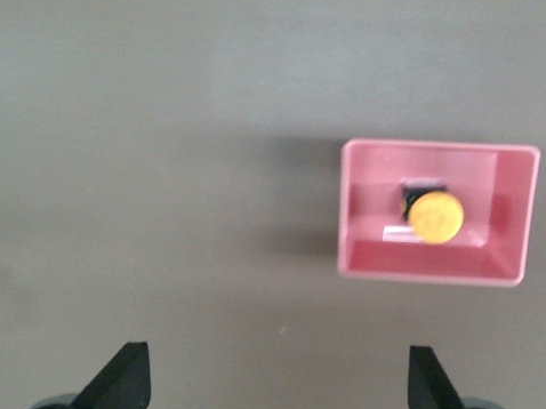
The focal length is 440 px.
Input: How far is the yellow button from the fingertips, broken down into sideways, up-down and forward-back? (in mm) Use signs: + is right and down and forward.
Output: 106, -26, 170
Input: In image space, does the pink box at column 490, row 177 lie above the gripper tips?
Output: Yes
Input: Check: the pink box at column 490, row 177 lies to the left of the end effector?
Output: No
